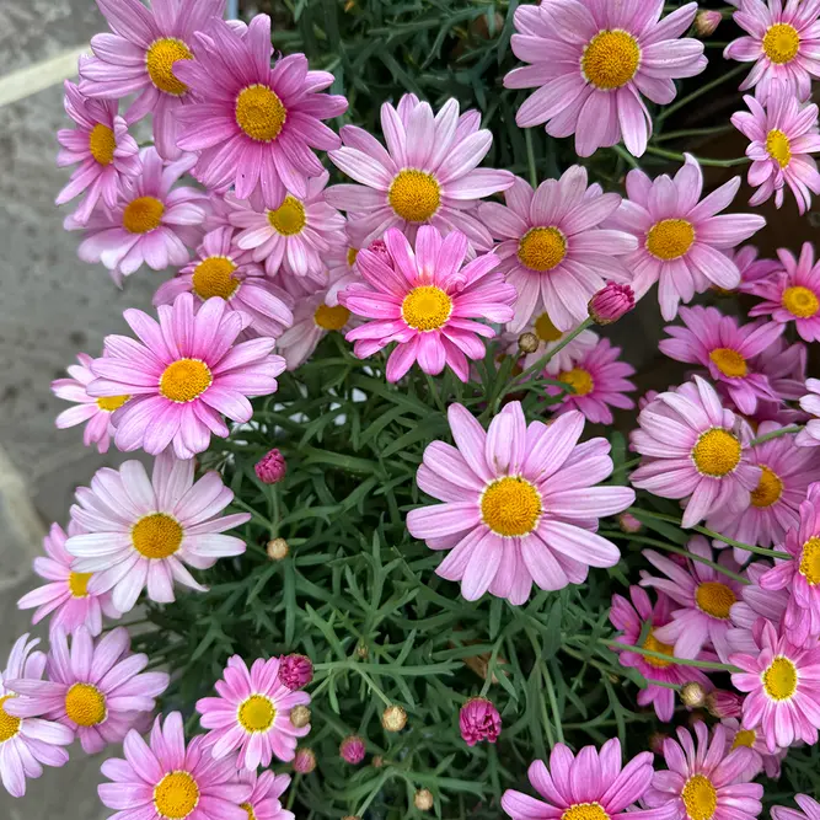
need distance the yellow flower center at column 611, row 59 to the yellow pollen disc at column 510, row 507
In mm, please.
Somewhere around 118 mm.
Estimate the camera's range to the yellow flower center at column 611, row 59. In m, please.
Roughly 0.263 m from the viewpoint.
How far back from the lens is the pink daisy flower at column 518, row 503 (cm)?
24.3 cm, roughly.
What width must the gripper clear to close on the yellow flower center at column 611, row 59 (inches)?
It measures about 0.6 in.
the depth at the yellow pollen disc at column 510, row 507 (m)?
0.243 m, roughly.
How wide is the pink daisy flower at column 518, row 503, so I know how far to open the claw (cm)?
The pink daisy flower at column 518, row 503: about 5.4 cm.
